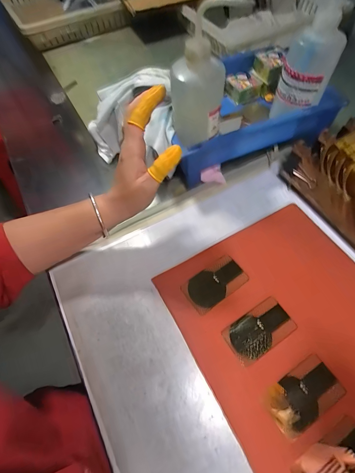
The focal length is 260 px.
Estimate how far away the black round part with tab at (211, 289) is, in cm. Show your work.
Edge pixels: (190, 302), (238, 265)
Physical size ≈ 8.4 cm
Apparent size = √((238 - 190)² + (302 - 265)²) = 61 px
Distance = focal length · physical size / apparent size = 260 · 8.4 / 61 = 35.8 cm
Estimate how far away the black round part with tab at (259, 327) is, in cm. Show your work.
Edge pixels: (232, 351), (284, 310)
Physical size ≈ 8.3 cm
Apparent size = √((284 - 232)² + (351 - 310)²) = 66 px
Distance = focal length · physical size / apparent size = 260 · 8.3 / 66 = 32.7 cm
